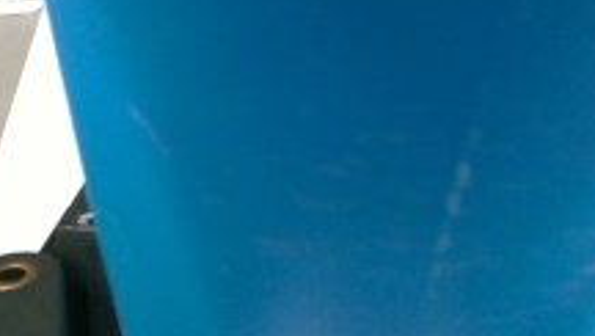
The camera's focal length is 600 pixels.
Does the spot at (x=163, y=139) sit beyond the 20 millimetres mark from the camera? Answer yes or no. yes
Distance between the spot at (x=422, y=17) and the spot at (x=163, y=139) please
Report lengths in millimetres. 20
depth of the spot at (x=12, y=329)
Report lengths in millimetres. 65
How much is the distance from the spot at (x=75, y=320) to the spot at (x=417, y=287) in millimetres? 46
